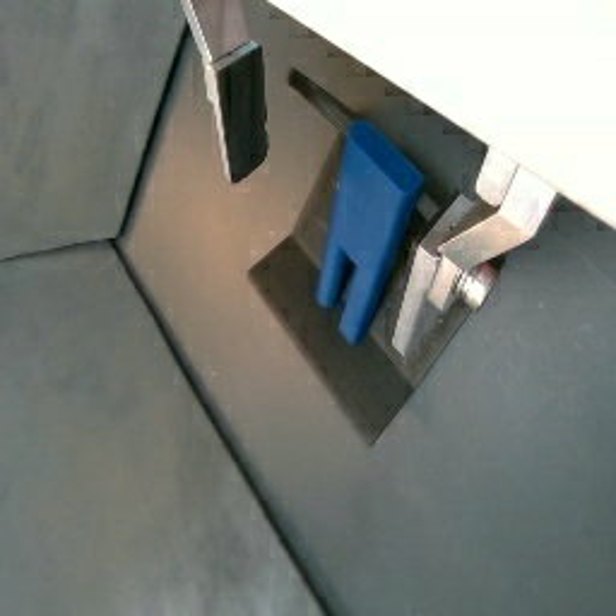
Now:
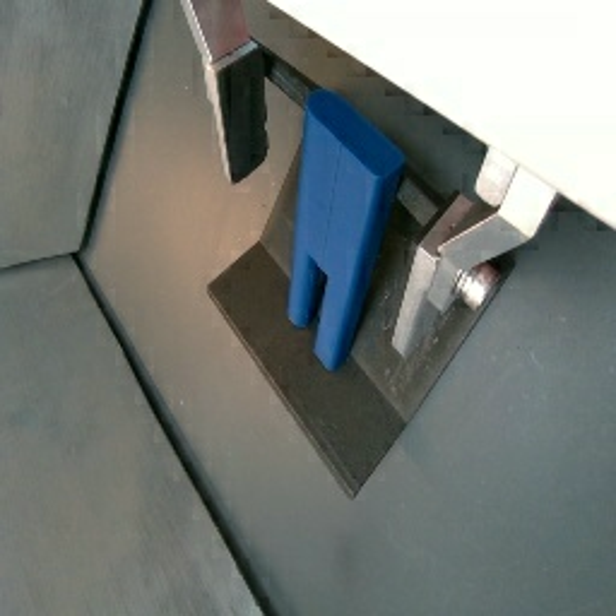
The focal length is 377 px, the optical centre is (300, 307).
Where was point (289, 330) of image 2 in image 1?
[318, 310]
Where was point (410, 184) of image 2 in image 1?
[424, 195]
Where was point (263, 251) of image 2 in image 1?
[293, 243]
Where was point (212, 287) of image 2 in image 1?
[253, 272]
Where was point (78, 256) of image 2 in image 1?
[115, 242]
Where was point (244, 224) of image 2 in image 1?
[276, 220]
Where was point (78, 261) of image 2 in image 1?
[115, 246]
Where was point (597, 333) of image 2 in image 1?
[567, 318]
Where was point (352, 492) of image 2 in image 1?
[371, 441]
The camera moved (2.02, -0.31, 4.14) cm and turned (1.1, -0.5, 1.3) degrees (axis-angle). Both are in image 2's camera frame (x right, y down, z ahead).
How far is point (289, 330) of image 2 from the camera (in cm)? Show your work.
Match in image 1: (318, 310)
Lens distortion: small
Without the rotation = (318, 310) rotated by (-1.1, 0.5, -1.3) degrees = (321, 317)
Disparity in x = 321 − 289 = 32 px
Pixels from centre = 321 − 300 = 21 px
Depth = (focal length × move right − pixels from centre × move ahead) / disparity = (377 × 2.02 − 21 × 4.14) / 32 = (761.54 − 86.94) / 32 = 674.6 / 32 = 21.1 cm
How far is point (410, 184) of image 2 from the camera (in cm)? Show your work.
Match in image 1: (424, 195)
Lens distortion: small, but non-square pixels can throw off triangulation
Depth by eye ≈ 13.3 cm
